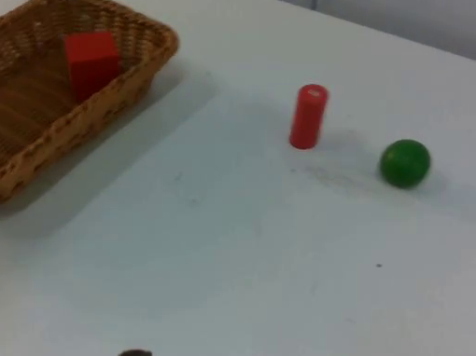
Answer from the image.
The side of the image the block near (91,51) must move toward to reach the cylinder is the right.
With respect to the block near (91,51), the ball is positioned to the right in the frame.
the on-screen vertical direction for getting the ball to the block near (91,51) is up
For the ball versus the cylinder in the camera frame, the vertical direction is down.
